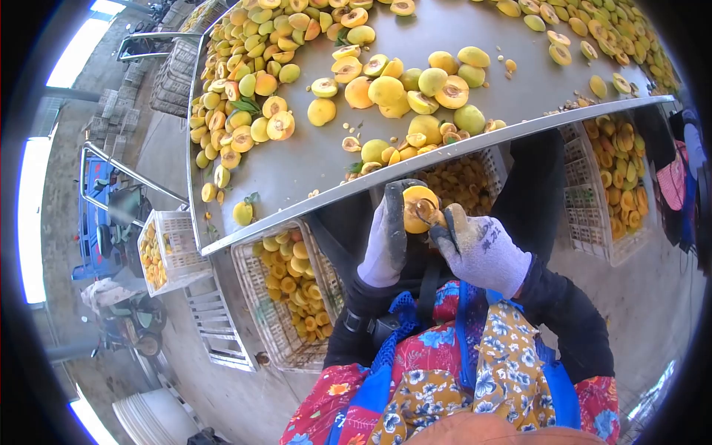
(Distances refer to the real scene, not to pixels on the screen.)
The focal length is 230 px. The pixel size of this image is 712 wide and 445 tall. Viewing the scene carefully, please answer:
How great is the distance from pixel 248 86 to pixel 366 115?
13.18 inches

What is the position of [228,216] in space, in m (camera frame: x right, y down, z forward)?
(-0.389, -0.012, 0.559)

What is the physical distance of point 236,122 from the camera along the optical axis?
47.4cm

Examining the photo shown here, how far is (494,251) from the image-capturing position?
0.230 meters

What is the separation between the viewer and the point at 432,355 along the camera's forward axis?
0.251 metres

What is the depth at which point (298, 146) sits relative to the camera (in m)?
0.479

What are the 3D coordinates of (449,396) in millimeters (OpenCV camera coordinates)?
(77, 162, 152)

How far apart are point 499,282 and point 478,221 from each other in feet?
0.257

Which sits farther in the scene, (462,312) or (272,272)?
(272,272)

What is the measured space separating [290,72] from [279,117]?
0.486 ft

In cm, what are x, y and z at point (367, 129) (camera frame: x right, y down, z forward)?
(0.2, -18.4, 43.3)

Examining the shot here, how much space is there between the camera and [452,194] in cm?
66.6

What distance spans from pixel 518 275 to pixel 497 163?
383 mm

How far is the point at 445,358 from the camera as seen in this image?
245 mm

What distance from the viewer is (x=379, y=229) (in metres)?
0.274

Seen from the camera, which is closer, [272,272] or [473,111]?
[473,111]

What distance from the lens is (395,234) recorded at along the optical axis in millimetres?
261

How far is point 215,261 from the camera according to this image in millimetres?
954

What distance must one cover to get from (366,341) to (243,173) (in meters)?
0.506

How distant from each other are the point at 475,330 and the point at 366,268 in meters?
0.179
